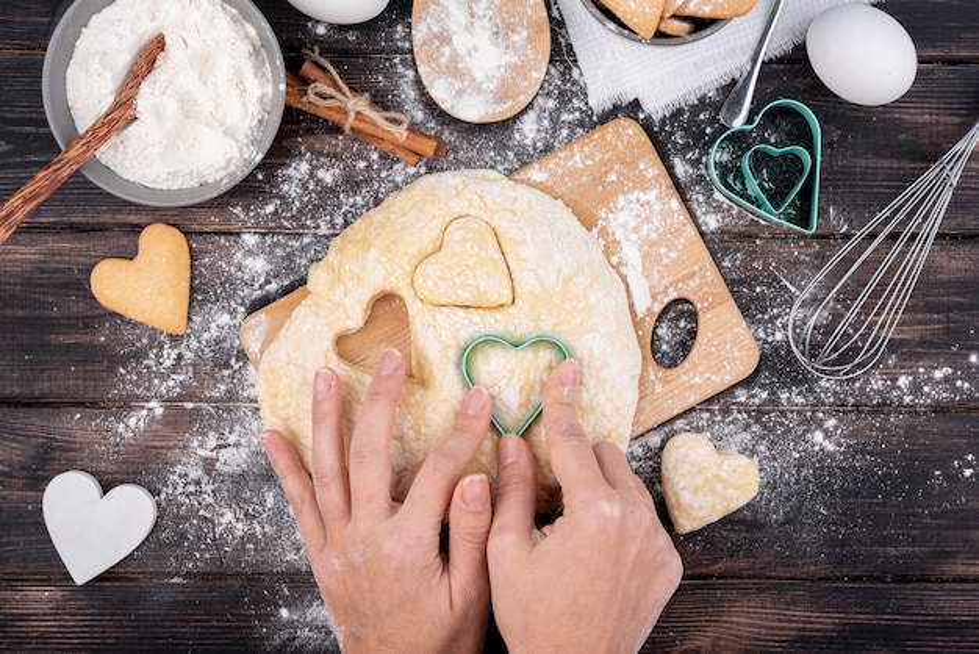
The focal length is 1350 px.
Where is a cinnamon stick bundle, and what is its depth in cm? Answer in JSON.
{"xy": [360, 121], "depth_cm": 69.5}
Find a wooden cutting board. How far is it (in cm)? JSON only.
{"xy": [634, 251], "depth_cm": 69.8}
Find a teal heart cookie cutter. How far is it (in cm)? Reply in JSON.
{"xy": [779, 177], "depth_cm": 70.8}
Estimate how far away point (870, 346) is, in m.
0.720
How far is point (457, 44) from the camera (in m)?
0.698
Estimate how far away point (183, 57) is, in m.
0.663
